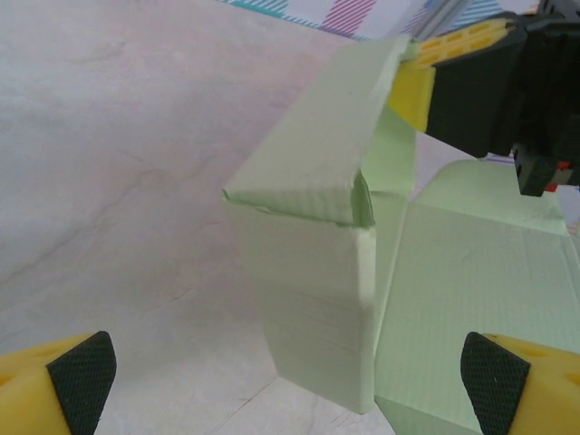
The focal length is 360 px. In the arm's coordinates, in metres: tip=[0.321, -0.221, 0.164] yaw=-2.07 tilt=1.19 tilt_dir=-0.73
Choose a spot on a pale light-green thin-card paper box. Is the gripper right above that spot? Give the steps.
Pale light-green thin-card paper box: pixel (335, 267)
Spot straight below the gripper: (152, 429)
Gap right in the picture ≈ 0.007 m
Gap up in the picture ≈ 0.020 m
Picture right, in the arm's axes = (cos(yaw), sin(yaw)) = (cos(-2.07), sin(-2.07)) = (-0.479, -0.878)
Picture up, in the arm's axes = (-sin(yaw), cos(yaw)) = (0.878, -0.479)
Move = gap right × picture right + gap up × picture up = 0.007 × (-0.479, -0.878) + 0.020 × (0.878, -0.479) = (0.014, -0.016) m
Goal = tip + move = (0.321, -0.221) + (0.014, -0.016) = (0.335, -0.237) m
Length of the move = √(0.014² + (-0.016)²) = 0.021 m
Lined up (within 0.02 m)? 0.021 ≥ 0.02, so no
